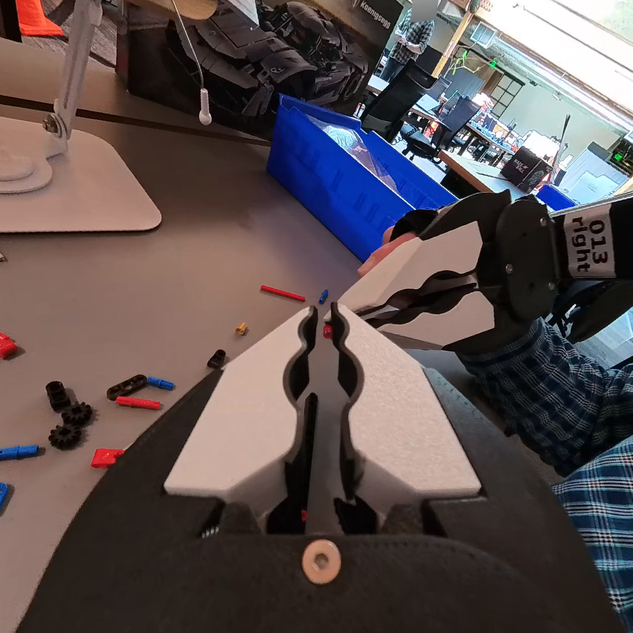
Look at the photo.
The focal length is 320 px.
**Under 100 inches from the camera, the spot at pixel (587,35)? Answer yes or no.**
no

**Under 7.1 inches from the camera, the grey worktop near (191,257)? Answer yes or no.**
no

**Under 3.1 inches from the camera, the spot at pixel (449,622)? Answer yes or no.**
yes

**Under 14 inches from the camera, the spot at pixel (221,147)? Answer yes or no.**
no

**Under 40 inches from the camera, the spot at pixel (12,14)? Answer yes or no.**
no

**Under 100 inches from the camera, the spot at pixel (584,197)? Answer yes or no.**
no

